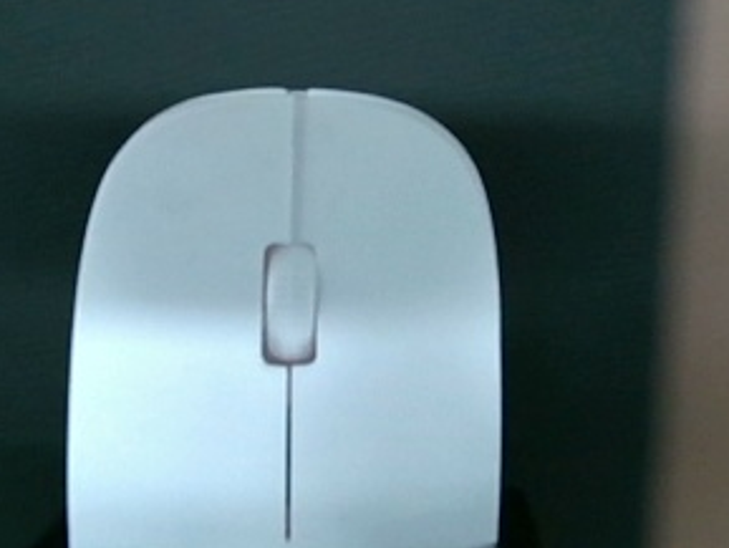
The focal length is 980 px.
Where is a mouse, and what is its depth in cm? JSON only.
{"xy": [283, 362], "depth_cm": 12.5}
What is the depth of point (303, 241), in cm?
12.9
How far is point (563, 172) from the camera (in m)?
0.18
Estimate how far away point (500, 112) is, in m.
0.18
